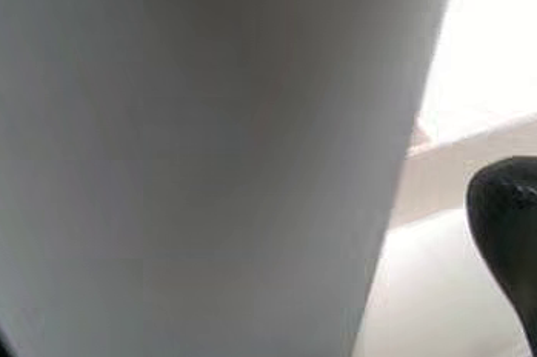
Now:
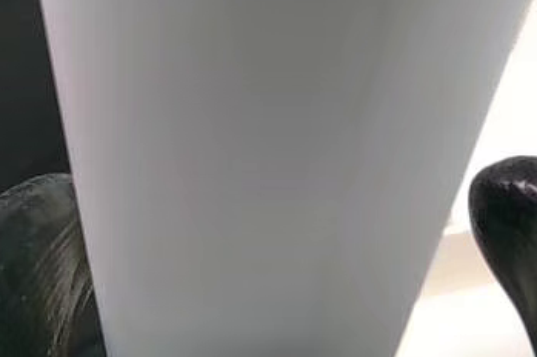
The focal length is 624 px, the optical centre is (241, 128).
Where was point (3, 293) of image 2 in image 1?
on the gripper
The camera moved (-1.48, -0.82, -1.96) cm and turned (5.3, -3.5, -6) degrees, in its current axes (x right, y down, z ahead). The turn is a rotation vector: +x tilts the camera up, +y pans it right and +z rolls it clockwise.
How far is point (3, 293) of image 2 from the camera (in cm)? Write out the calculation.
Match in image 1: it moves with the camera, so can't triangulate
Depth by eye ≈ 6.7 cm
